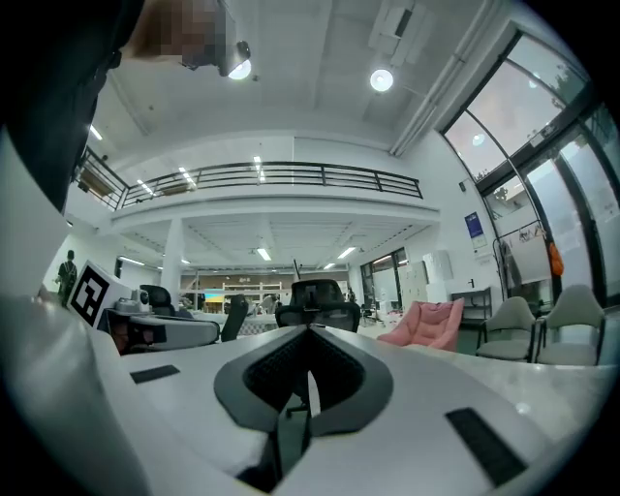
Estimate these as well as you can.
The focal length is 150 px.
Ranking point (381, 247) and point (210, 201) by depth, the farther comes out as point (381, 247).
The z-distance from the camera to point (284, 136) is 3.14 meters.
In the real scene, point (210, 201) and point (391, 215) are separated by 3.28 meters, point to point.
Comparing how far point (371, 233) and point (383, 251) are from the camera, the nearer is point (371, 233).
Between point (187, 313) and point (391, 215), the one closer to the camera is point (187, 313).
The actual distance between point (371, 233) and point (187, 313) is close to 4.39 meters.
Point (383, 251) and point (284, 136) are 4.73 meters apart.
